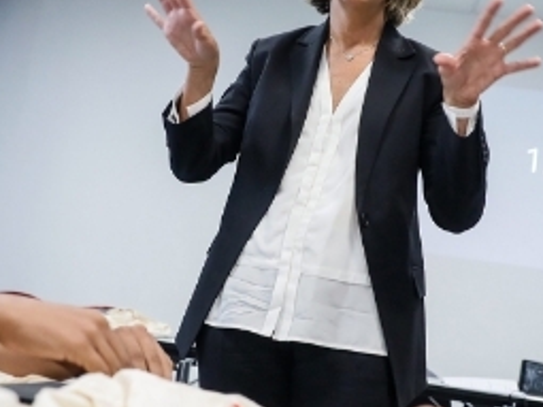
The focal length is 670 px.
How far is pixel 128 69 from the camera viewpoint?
4.87 m

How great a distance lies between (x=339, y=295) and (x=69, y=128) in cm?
379

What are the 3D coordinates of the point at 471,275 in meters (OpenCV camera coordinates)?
(1.32, 0.48, 4.42)

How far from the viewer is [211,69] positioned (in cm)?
156

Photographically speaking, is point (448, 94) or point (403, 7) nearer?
point (448, 94)

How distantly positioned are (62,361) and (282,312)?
52 centimetres

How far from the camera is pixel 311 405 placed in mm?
1407

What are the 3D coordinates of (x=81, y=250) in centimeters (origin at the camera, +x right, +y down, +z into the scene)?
(-133, 33, 469)

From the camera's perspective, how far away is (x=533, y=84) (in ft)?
15.1

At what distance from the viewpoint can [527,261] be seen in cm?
437

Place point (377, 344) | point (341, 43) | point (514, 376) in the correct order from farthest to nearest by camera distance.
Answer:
point (514, 376)
point (341, 43)
point (377, 344)

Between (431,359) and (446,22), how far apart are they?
7.57 ft

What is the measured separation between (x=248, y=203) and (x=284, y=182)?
3.9 inches

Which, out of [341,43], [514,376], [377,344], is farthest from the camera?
[514,376]

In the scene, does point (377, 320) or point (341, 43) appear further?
point (341, 43)

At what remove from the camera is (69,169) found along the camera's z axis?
188 inches

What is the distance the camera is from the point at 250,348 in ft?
4.74

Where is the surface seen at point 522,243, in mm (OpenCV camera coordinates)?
(1639, 266, 4377)

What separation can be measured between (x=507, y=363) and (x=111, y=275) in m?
2.73

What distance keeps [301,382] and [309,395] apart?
34 mm

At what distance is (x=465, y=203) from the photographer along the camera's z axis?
1.53m

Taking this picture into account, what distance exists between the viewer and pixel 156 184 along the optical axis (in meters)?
4.73

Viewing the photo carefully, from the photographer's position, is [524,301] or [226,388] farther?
[524,301]
